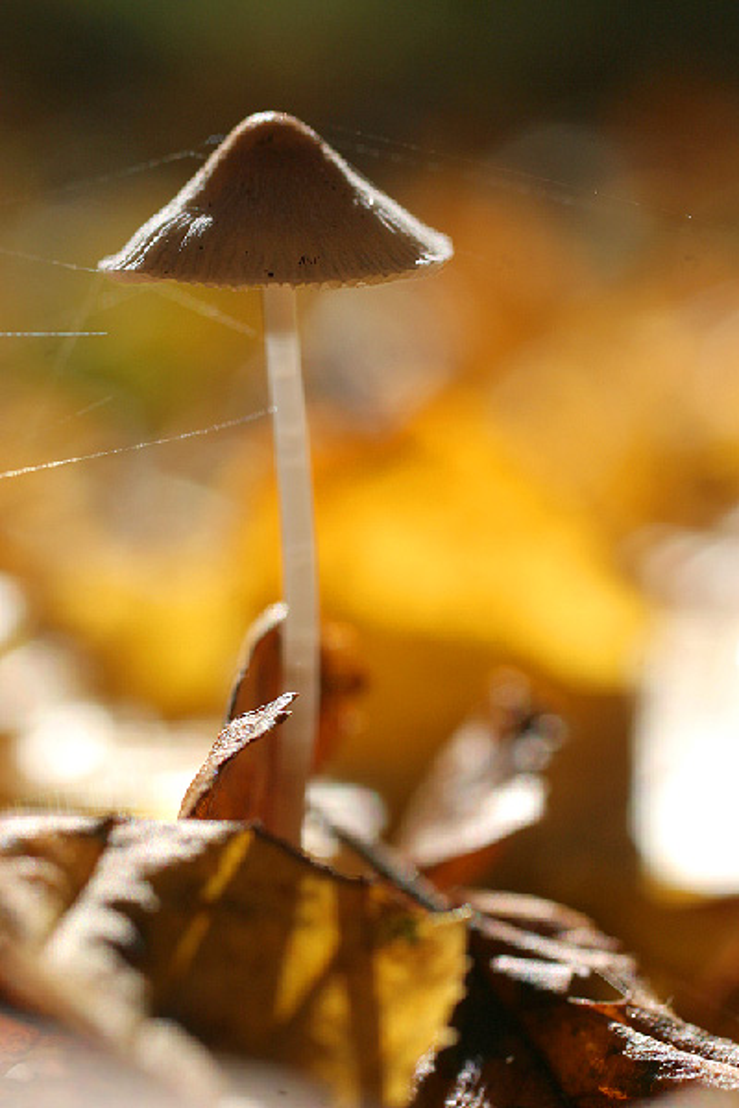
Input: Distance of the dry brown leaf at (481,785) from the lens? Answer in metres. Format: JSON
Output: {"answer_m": 0.169}
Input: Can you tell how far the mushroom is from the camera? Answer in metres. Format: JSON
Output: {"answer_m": 0.121}
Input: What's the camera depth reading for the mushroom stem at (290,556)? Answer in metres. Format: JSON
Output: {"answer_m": 0.133}
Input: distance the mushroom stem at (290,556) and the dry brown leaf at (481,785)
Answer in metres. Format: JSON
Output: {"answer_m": 0.046}
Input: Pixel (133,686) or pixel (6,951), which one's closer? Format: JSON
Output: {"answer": "pixel (6,951)"}
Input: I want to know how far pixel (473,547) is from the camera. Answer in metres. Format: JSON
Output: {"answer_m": 0.220}
